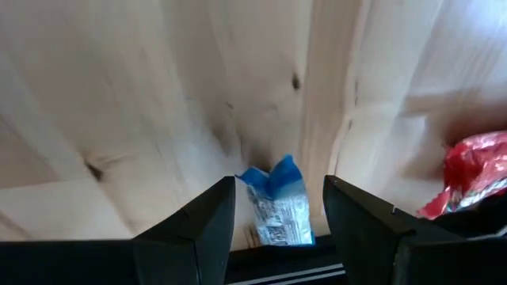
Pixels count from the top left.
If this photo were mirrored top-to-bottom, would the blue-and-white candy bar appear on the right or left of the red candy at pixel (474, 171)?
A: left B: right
A: left
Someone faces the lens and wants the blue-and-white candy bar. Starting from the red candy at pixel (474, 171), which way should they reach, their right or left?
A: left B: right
B: right
